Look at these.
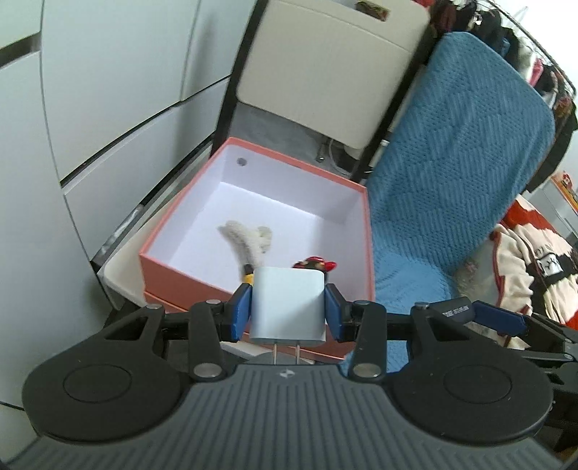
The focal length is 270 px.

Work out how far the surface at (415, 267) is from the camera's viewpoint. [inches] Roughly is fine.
~25 inches

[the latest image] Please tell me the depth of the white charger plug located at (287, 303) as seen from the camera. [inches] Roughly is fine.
~5 inches

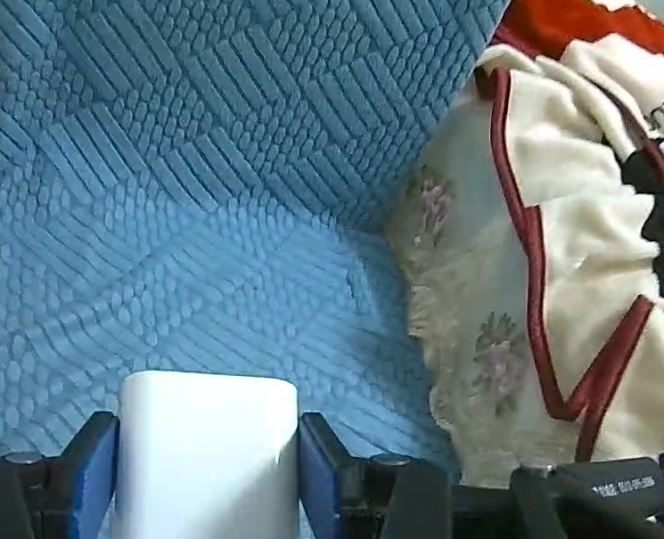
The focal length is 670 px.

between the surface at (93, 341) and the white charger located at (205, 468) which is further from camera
the surface at (93, 341)

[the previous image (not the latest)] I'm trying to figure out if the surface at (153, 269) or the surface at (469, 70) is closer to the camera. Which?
the surface at (153, 269)

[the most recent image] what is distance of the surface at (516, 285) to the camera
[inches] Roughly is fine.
~18 inches

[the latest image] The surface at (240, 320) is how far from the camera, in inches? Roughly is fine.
~18 inches

